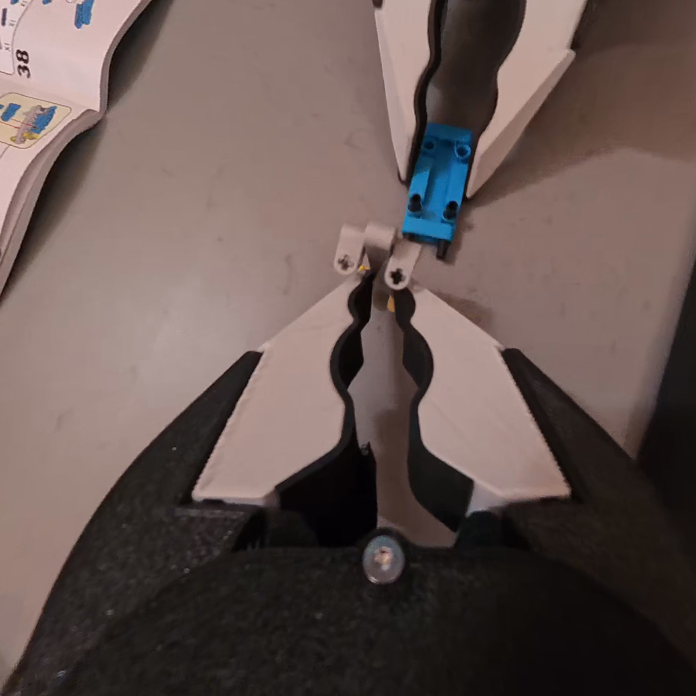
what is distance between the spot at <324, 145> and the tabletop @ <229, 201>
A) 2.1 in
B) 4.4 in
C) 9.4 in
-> A
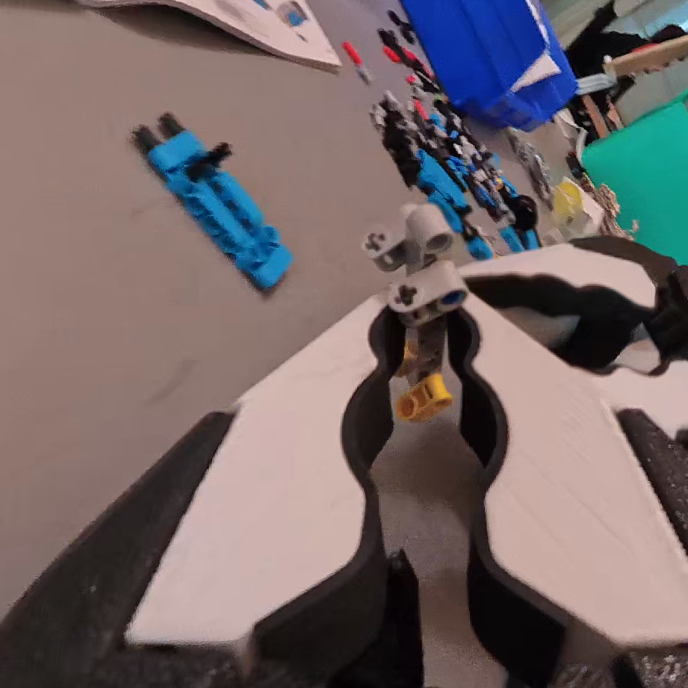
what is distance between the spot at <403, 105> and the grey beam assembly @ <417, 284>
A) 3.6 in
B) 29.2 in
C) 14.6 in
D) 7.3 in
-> C
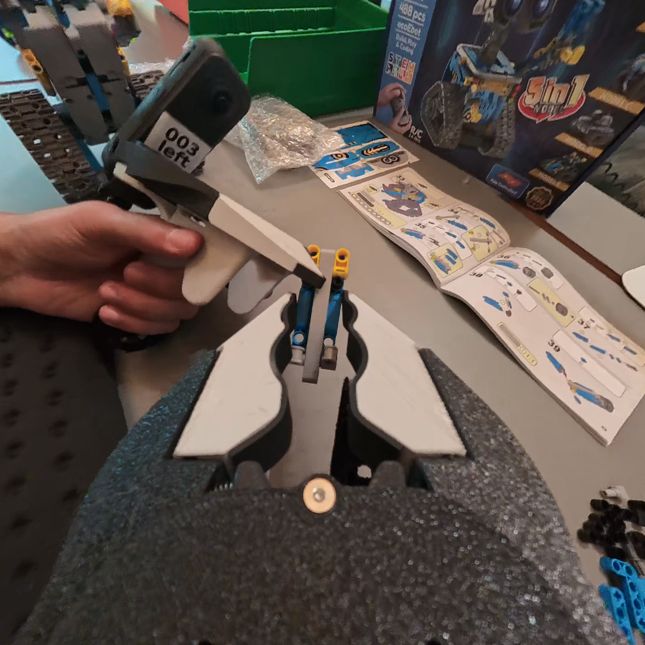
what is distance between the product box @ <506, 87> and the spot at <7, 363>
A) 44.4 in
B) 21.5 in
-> B
